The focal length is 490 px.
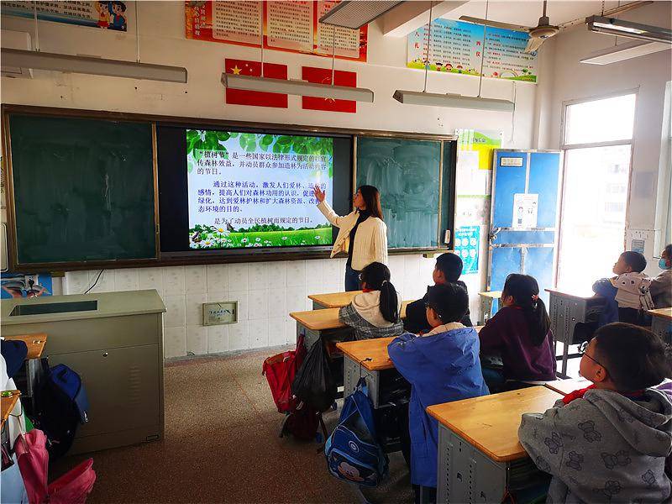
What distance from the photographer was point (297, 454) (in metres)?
2.72

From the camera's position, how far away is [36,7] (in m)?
3.52

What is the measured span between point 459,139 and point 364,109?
1.16 metres

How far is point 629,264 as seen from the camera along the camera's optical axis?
3.72m

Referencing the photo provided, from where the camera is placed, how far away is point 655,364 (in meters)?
1.34

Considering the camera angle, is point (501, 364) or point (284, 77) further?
point (284, 77)

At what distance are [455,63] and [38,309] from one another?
437 centimetres

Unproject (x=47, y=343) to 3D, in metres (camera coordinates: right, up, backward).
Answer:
(-1.50, -0.47, -2.54)

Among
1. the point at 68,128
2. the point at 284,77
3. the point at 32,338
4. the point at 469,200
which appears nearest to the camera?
the point at 32,338

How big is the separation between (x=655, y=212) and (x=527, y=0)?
89.8 inches

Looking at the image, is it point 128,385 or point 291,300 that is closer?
point 128,385

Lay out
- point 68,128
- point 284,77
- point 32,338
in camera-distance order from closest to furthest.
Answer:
point 32,338 < point 68,128 < point 284,77

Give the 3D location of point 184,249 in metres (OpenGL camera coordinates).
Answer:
(-1.28, 0.02, -4.13)

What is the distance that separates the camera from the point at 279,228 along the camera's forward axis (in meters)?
4.47

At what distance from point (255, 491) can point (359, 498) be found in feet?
1.66

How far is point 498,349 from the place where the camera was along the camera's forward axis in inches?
91.9

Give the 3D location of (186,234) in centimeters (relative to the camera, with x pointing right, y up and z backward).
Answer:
(-126, 15, -413)

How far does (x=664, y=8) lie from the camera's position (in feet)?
14.3

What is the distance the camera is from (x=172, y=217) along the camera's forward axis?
4.07 meters

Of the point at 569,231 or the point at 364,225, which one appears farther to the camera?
the point at 569,231

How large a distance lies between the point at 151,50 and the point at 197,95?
470mm

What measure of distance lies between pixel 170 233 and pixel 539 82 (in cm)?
433

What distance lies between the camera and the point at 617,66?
4.83m
